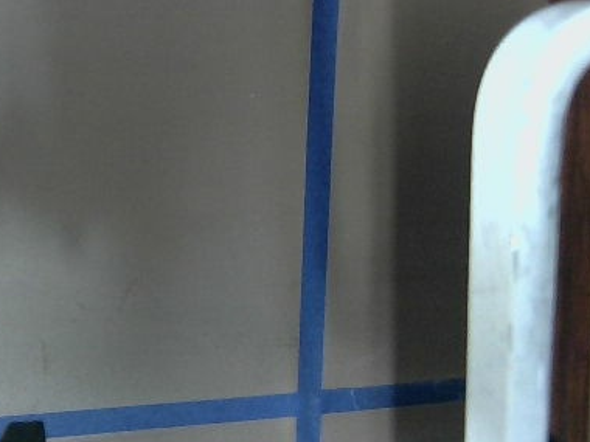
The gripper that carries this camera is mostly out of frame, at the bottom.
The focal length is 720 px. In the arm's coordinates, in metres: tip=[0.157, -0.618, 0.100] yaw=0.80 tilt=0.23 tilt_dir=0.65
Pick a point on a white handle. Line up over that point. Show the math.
White handle: at (511, 264)
Spot straight below the gripper: (174, 290)
Error right in the image ~ 0.044 m
Error up in the image ~ 0.041 m
Image right, in the arm's axes = (cos(yaw), sin(yaw)) = (cos(0.80), sin(0.80)) = (0.697, 0.717)
Image up, in the arm's axes = (-sin(yaw), cos(yaw)) = (-0.717, 0.697)
Move = error right * image right + error up * image up = 0.044 * (0.697, 0.717) + 0.041 * (-0.717, 0.697) = (0.001, 0.060) m
Target = tip + move = (0.157, -0.618) + (0.001, 0.060) = (0.158, -0.558) m
Length of the move = sqrt(0.001**2 + 0.060**2) = 0.060 m
Lined up before the move (within 0.02 m)? 0.060 >= 0.02, so no
